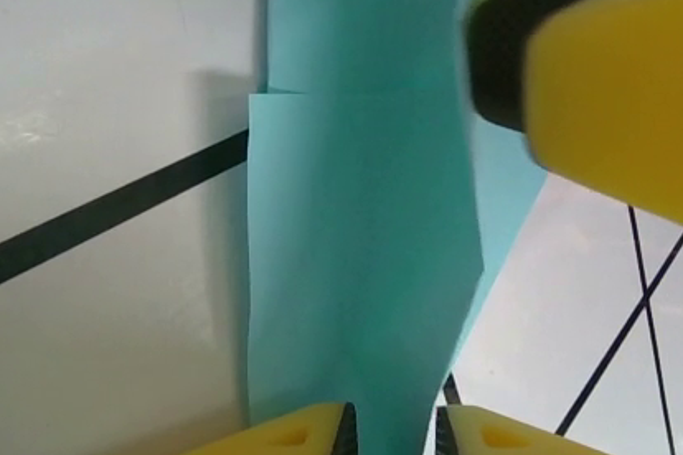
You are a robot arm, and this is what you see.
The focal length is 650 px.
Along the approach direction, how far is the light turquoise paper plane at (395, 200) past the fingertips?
2.1 cm.
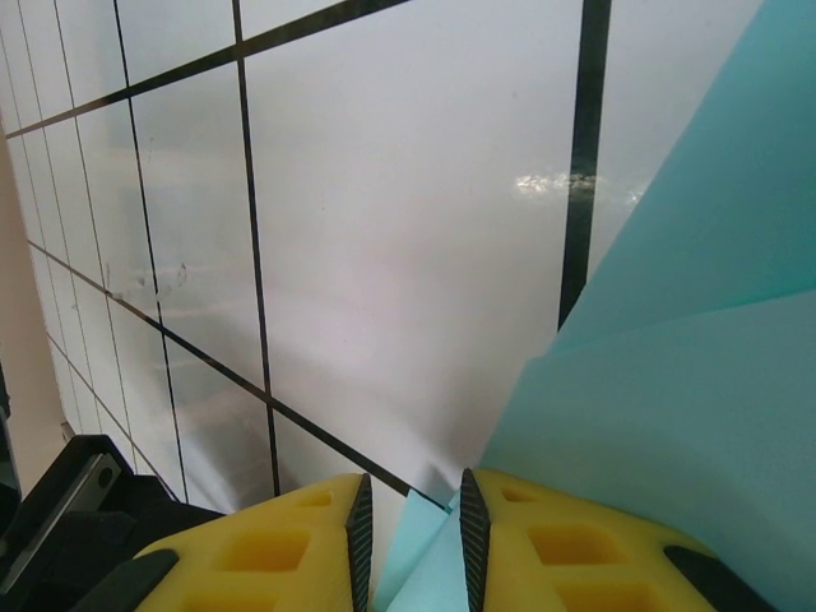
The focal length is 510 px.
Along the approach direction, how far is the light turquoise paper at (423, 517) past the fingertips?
1.0 cm.
